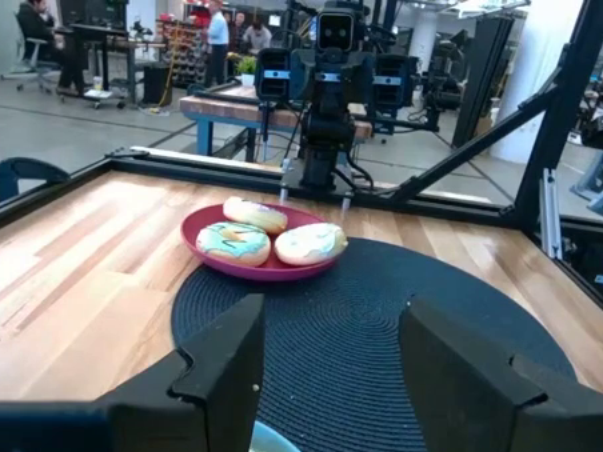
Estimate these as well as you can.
**Question:** how far sideways is the cream donut @ (236, 242) from the tool tip
**Answer:** 84 mm to the left

**Question:** Report the distance the small yellow donut @ (314, 242) lies ahead of the fingertips along the gripper's heading.
**Answer:** 374 mm

**Question:** Along the line the hand is pointing, how far ahead of the fingertips does the cream donut @ (236, 242) lie?
**Answer:** 370 mm

